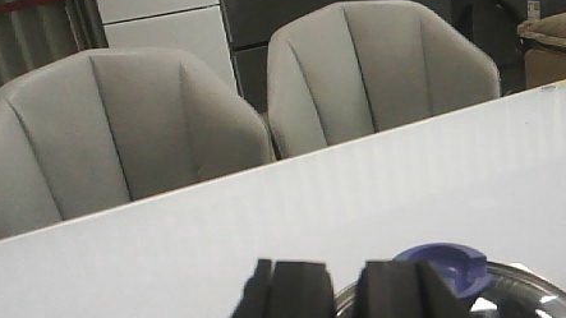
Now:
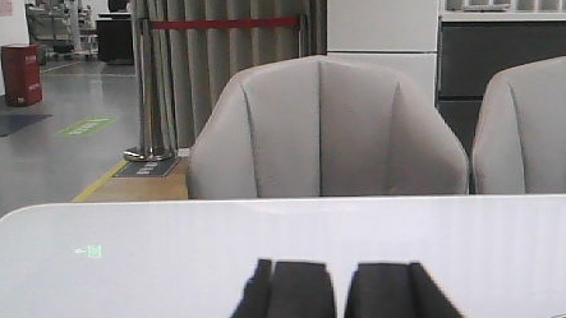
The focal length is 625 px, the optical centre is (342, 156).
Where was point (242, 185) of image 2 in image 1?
[38, 205]
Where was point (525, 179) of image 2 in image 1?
[323, 127]
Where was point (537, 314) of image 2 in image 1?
[344, 269]
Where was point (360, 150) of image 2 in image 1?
[159, 138]
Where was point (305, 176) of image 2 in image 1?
[107, 178]
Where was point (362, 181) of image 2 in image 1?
[168, 169]
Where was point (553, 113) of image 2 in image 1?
[333, 60]
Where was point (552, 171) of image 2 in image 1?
[344, 114]
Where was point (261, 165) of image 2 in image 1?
[55, 180]
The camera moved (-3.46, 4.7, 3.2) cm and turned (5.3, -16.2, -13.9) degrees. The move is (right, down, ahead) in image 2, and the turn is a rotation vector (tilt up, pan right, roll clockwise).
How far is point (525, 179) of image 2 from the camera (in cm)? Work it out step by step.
In image 1: (323, 127)
Lens distortion: small
Without the rotation = (323, 127) rotated by (-5.3, 16.2, 13.9) degrees = (502, 203)
Parallax in y = 203 − 179 = 24 px
Pixels from centre = 203 − 156 = 47 px
Depth = (focal length × move down − pixels from centre × move ahead) ÷ parallax = (625 × 4.7 − 47 × 3.2) ÷ 24 = (2937.5 − 150.4) ÷ 24 = 2787.1 ÷ 24 = 116.1 cm
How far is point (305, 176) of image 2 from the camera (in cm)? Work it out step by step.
In image 1: (107, 178)
Lens distortion: small
Without the rotation = (107, 178) rotated by (-5.3, 16.2, 13.9) degrees = (287, 200)
Parallax in y = 200 − 176 = 24 px
Pixels from centre = 200 − 156 = 44 px
Depth = (focal length × move down − pixels from centre × move ahead) ÷ parallax = (625 × 4.7 − 44 × 3.2) ÷ 24 = (2937.5 − 140.8) ÷ 24 = 2796.7 ÷ 24 = 116.5 cm
